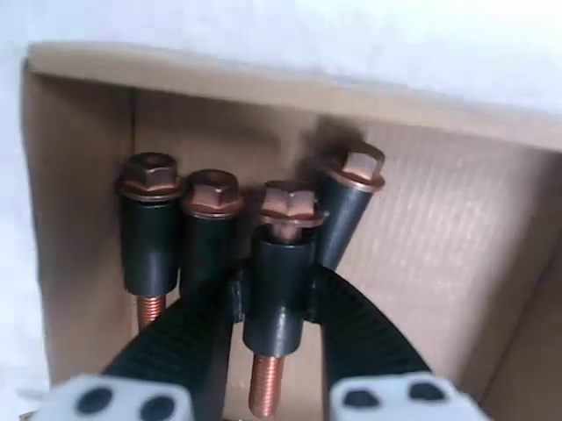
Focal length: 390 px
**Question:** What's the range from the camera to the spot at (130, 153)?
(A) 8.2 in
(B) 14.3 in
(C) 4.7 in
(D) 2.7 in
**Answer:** C

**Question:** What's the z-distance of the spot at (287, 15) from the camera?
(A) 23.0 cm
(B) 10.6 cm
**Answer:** B

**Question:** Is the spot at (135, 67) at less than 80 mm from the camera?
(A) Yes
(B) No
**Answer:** A

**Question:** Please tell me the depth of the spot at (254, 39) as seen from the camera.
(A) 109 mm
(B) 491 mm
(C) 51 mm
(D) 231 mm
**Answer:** A

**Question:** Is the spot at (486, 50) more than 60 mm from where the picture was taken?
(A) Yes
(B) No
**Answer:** A

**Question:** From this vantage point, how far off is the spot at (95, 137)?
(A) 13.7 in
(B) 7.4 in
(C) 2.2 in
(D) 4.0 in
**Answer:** D

